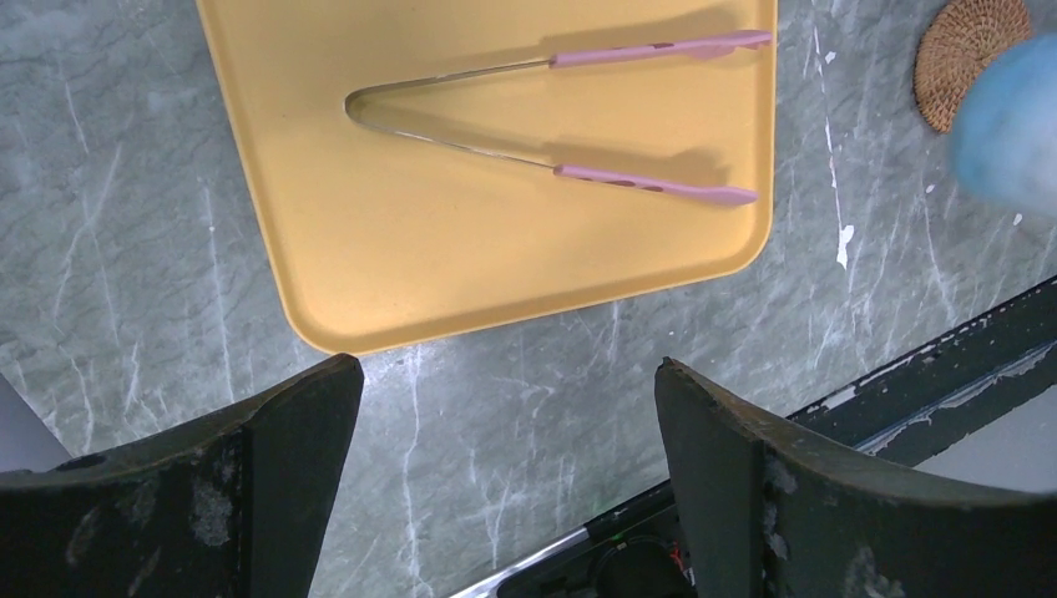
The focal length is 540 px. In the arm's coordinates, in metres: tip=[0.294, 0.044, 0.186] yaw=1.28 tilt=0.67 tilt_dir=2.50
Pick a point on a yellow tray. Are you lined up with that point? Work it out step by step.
Yellow tray: pixel (434, 242)
Where the gripper would land if lowered straight down: (437, 256)
Gap right in the image ≈ -0.001 m
Gap up in the image ≈ 0.008 m
Image right, in the arm's axes = (cos(yaw), sin(yaw)) = (cos(1.28), sin(1.28)) = (0.287, 0.958)
Image up, in the arm's axes = (-sin(yaw), cos(yaw)) = (-0.958, 0.287)
Move = gap right × image right + gap up × image up = -0.001 × (0.287, 0.958) + 0.008 × (-0.958, 0.287) = (-0.008, 0.001) m
New position = tip + move = (0.294, 0.044) + (-0.008, 0.001) = (0.286, 0.045) m
Length of the move = √((-0.008)² + 0.001²) = 0.008 m
Lined up (within 0.02 m)? 0.008 < 0.02, so yes
